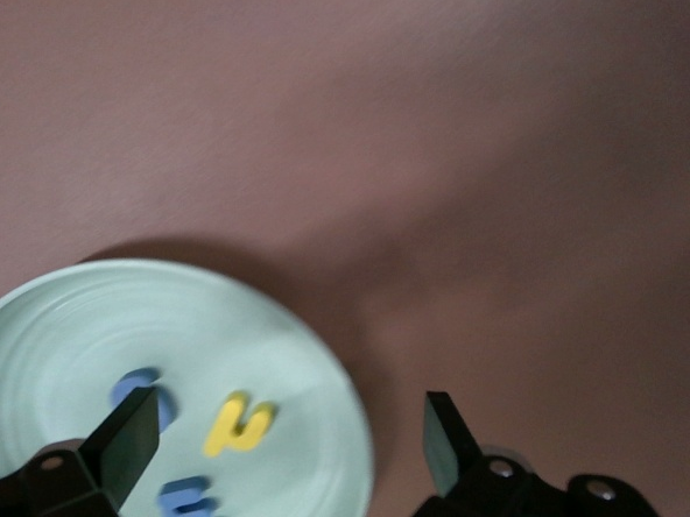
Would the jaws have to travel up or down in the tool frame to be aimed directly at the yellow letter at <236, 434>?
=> Go down.
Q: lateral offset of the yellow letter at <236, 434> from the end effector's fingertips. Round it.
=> Maybe 3cm left.
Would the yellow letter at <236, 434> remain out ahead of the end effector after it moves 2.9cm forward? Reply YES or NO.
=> YES
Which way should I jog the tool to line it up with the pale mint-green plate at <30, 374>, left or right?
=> Easy: left.
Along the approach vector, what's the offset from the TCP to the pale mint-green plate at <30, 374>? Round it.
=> Still 5cm.
